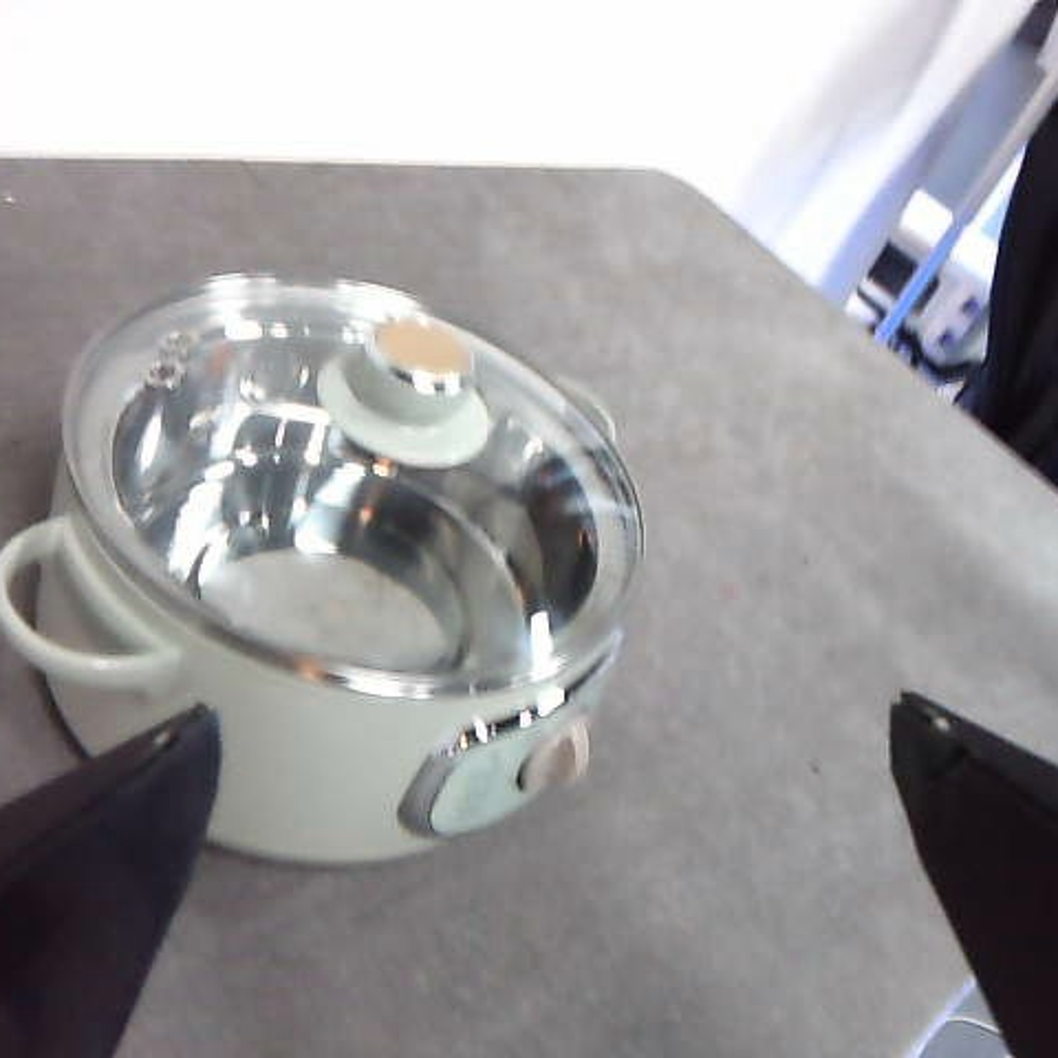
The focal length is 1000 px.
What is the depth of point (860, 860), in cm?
54.5
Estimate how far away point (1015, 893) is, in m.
0.105
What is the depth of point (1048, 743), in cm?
67.9
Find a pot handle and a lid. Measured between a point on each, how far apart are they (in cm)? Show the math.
Pot handle: at (146, 671), depth ≈ 33.3 cm
Lid: at (342, 530), depth ≈ 53.9 cm
Difference in the image plane ≈ 5.1 cm
Depth difference = 53.9 - 33.3 = 20.6 cm
Straight-line distance = sqrt(difference in the image plane^2 + depth difference^2) = sqrt(5.1^2 + 20.6^2) = 21.2 cm
